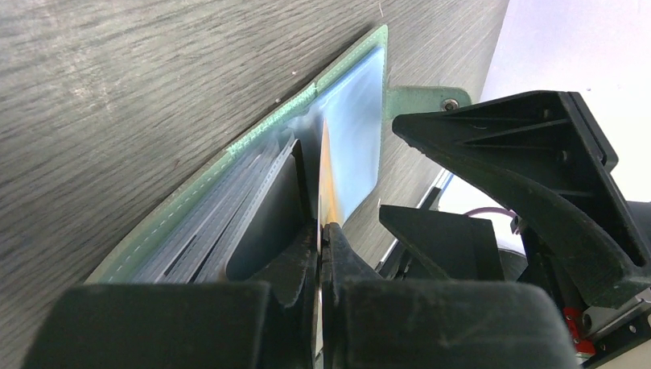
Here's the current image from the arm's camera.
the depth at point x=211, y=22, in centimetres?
8.7 centimetres.
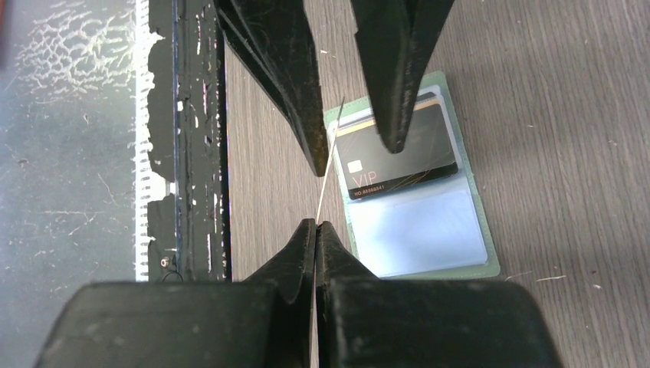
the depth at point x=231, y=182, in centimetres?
33.8 centimetres.
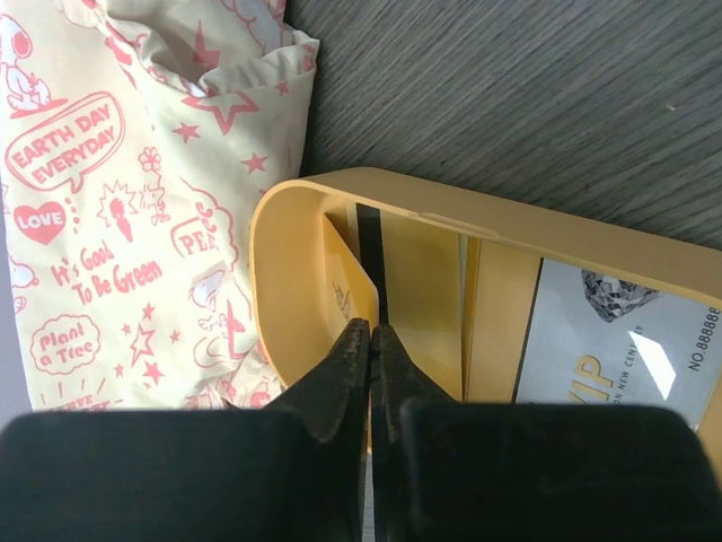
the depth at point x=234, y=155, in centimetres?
17.3 centimetres.
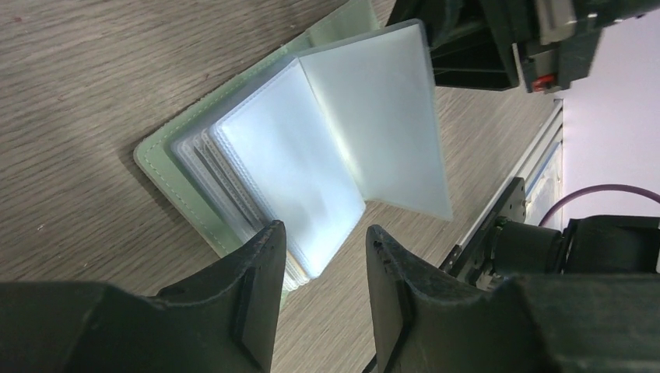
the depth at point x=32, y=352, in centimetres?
3.0 centimetres.
